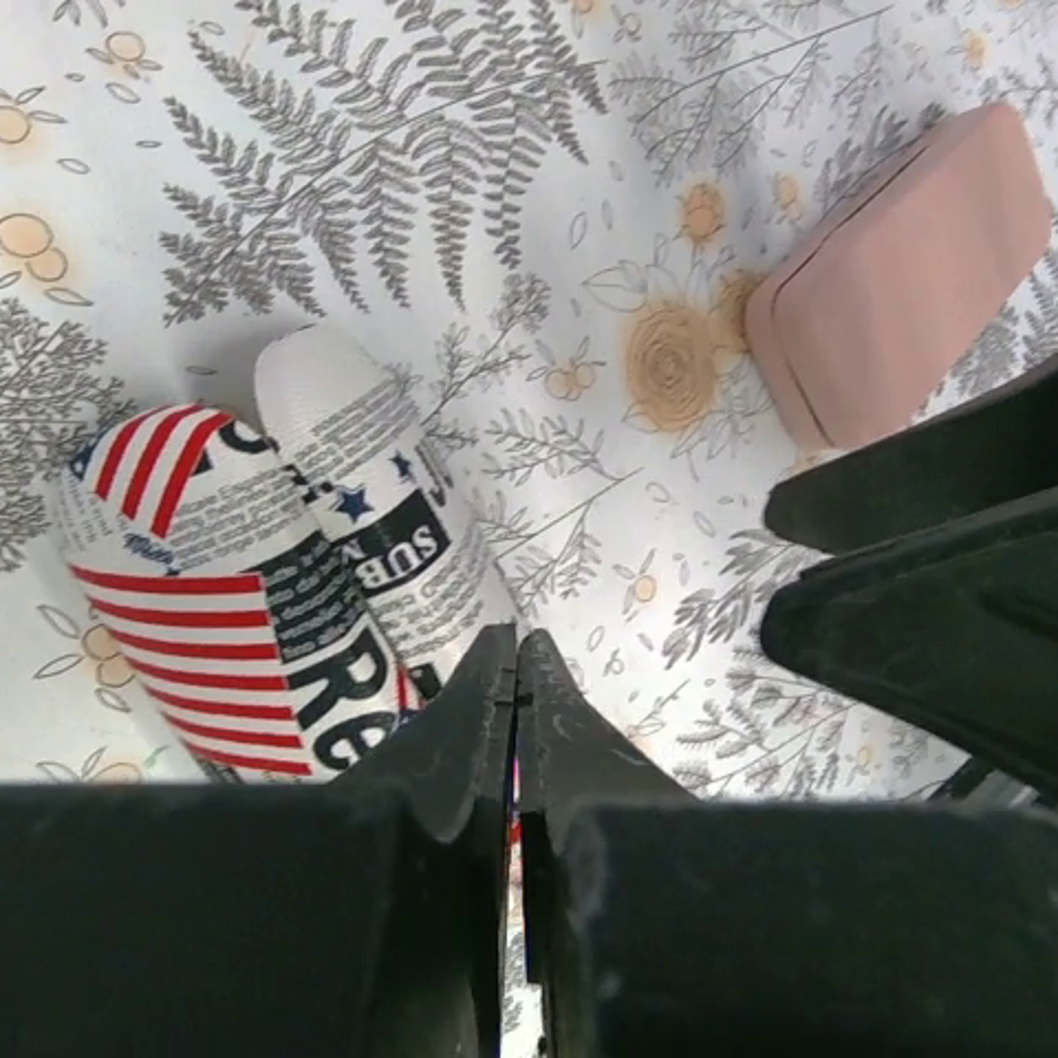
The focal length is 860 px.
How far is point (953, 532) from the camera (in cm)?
13.0
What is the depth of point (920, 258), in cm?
32.2
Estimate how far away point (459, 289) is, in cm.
25.4
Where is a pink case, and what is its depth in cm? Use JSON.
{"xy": [898, 276], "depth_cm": 31.5}
